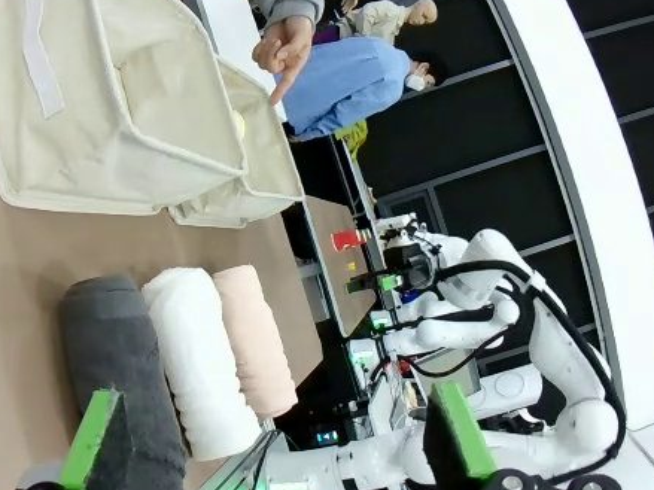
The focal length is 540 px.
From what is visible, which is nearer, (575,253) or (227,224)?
(227,224)

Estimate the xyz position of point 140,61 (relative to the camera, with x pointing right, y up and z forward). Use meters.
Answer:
(-0.239, 0.241, 0.648)

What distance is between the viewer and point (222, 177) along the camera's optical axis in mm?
580

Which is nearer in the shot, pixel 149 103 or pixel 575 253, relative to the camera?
pixel 149 103

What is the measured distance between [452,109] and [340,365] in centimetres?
313.1

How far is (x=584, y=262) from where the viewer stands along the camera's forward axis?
4275mm

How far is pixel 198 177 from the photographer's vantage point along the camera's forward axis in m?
0.540

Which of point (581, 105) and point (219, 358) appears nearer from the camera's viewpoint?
point (219, 358)

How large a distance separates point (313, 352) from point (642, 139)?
13.310ft

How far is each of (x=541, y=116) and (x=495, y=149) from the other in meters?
0.506

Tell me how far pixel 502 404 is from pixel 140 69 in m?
3.976

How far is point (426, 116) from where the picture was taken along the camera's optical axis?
4555 mm

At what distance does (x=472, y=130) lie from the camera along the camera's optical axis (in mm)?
4491

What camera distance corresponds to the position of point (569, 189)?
4239mm

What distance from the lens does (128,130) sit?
1.218 ft

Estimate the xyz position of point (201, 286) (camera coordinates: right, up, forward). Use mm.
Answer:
(-133, -45, 565)

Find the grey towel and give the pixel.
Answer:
[125, 385]

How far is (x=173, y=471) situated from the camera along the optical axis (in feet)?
1.311
